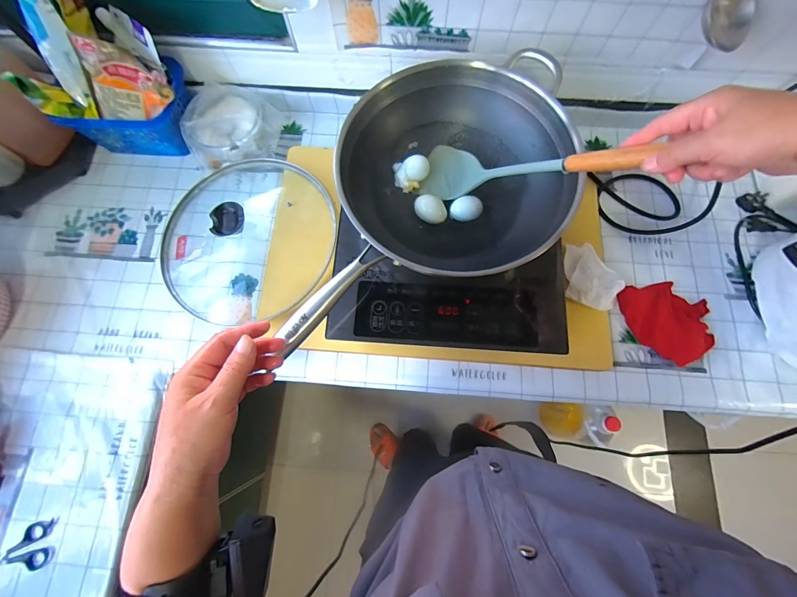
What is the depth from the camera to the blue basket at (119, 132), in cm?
64.4
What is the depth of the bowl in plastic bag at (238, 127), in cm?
65.3
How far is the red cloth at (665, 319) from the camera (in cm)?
56.5
